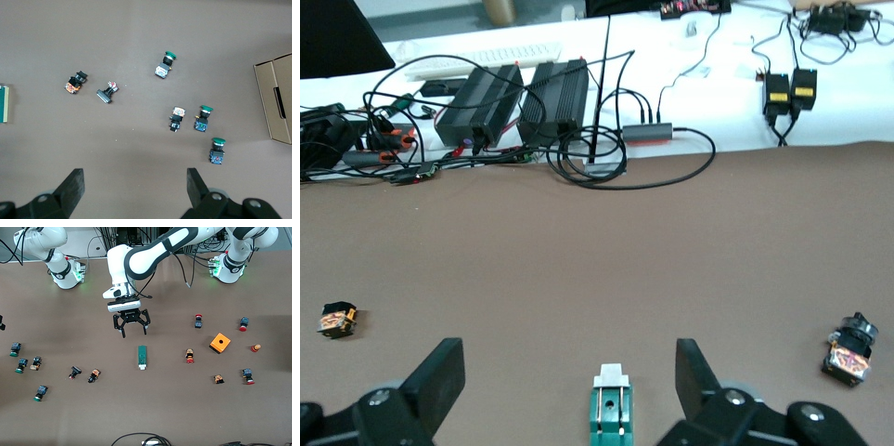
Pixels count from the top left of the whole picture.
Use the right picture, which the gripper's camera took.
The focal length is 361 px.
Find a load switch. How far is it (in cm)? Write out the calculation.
Pixel: (610, 409)
Edge pixels: (590, 404), (633, 404)
Size in the image = 633 - 590 = 43 px
Physical size: about 4.3 cm
Distance = focal length * physical size / size in the image = 361 * 4.3 / 43 = 36.1 cm
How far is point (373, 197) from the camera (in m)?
0.697
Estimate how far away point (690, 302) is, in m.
0.471
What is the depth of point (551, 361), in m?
0.446
